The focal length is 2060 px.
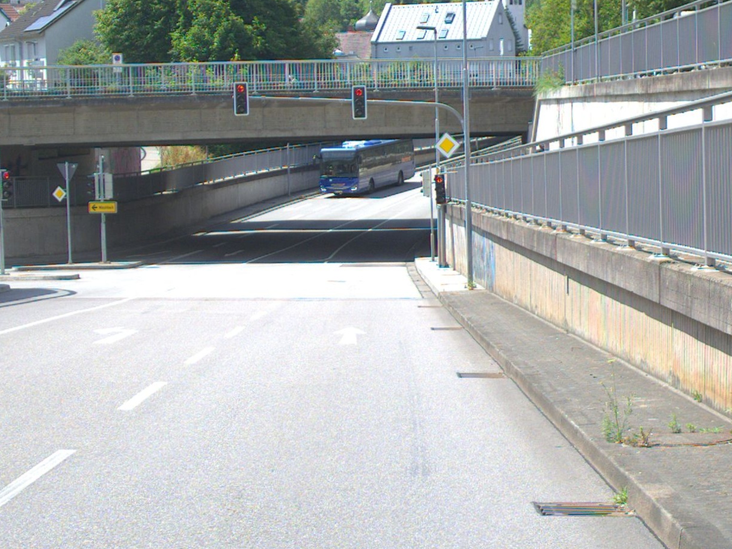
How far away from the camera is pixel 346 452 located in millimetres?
14018

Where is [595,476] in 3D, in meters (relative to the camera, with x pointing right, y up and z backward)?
(1.40, -1.23, -12.57)

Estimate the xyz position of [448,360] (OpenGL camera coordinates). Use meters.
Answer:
(0.95, -0.98, -23.77)

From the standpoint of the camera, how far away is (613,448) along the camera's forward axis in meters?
13.1

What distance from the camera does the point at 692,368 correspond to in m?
17.2

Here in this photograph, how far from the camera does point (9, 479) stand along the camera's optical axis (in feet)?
41.1

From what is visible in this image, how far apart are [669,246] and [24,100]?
6061cm

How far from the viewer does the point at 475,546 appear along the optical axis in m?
10.0

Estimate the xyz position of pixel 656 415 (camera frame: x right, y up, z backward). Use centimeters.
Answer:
(212, -102, -1498)

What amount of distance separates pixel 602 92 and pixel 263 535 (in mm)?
48366

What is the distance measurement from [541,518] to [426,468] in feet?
6.90

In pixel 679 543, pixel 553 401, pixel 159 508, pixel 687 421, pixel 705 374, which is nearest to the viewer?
pixel 679 543

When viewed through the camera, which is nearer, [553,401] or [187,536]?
[187,536]

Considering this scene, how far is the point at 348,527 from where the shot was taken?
10.6 meters

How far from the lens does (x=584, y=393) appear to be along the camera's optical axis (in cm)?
1714

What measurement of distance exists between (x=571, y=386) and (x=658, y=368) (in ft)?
5.67

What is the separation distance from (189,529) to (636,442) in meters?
3.70

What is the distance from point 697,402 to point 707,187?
1.84 meters

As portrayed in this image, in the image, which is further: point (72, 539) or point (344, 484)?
point (344, 484)

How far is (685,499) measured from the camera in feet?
34.2

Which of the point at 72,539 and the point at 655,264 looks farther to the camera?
the point at 655,264

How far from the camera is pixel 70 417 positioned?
1648cm

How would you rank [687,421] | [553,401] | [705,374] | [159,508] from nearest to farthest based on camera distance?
1. [159,508]
2. [687,421]
3. [705,374]
4. [553,401]
